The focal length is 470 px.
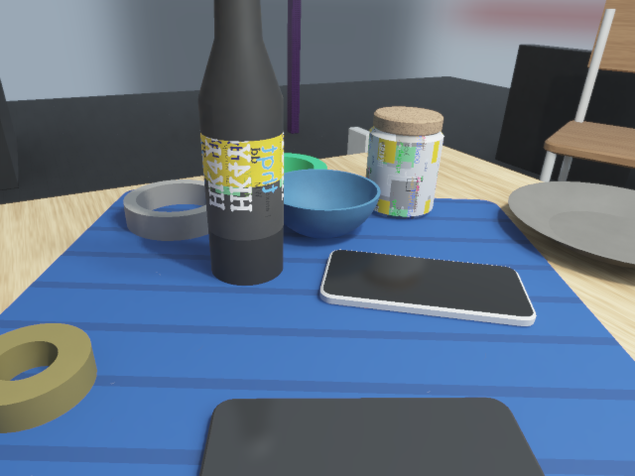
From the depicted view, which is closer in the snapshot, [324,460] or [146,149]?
[324,460]

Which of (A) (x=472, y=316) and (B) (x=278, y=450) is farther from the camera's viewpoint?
(A) (x=472, y=316)

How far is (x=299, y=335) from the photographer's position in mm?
314

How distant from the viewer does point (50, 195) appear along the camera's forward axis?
2.073 meters

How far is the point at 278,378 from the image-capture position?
27.8cm

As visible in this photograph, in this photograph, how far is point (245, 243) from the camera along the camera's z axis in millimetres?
349

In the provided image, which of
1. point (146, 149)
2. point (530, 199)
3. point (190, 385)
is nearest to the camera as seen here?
point (190, 385)

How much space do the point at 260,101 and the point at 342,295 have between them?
0.148 metres

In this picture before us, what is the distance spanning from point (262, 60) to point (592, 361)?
0.290 metres

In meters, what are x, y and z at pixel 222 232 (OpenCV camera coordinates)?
(-0.071, -0.004, 0.348)

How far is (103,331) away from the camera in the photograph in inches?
12.23

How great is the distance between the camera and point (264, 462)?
0.218m

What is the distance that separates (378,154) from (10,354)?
344 millimetres

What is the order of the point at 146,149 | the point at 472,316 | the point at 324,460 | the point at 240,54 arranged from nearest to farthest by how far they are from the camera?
the point at 324,460 → the point at 240,54 → the point at 472,316 → the point at 146,149

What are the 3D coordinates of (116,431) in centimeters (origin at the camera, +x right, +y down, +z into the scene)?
(-10.3, 10.0, 24.0)

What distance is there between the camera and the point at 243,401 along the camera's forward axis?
0.821 ft

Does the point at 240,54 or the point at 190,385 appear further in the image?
the point at 240,54

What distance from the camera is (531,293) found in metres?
0.371

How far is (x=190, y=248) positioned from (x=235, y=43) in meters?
0.189

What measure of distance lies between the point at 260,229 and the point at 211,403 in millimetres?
133

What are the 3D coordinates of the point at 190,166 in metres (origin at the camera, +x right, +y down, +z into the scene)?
(-0.684, -0.386, 2.502)

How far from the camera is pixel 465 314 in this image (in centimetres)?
33.2

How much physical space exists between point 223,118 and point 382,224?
0.726ft
